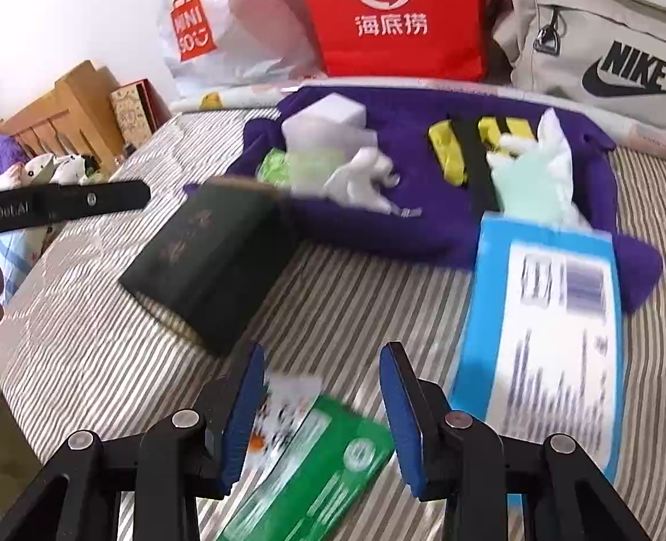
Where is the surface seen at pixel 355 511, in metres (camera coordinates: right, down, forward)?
(0.014, 0.134, 0.166)

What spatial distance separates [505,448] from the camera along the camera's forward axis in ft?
0.236

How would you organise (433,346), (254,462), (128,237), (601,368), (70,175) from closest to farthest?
(601,368) < (254,462) < (433,346) < (128,237) < (70,175)

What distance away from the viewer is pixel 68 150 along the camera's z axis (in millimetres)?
1030

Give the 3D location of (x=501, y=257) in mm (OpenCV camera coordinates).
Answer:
(91, -6, 178)

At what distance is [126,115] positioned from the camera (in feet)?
2.609

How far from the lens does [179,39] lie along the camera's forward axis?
427 mm

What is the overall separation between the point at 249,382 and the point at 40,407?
30.7 cm

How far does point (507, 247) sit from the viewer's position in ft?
0.591

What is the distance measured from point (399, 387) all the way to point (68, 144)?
1426mm

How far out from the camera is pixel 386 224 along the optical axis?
243 millimetres

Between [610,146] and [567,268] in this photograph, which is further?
[610,146]

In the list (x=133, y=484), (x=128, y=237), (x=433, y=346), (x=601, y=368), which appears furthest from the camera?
(x=128, y=237)

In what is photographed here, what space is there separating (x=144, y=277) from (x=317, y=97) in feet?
0.971

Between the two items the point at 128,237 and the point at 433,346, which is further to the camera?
the point at 128,237

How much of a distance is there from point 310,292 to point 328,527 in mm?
164

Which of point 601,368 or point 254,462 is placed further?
point 254,462

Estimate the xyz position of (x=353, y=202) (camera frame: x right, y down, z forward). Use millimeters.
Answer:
(15, -50, 261)

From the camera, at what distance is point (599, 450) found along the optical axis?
10.6 centimetres

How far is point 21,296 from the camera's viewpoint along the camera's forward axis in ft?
1.126

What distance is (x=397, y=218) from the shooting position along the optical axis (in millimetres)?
240

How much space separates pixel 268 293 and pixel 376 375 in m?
0.106

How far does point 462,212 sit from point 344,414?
0.177 metres
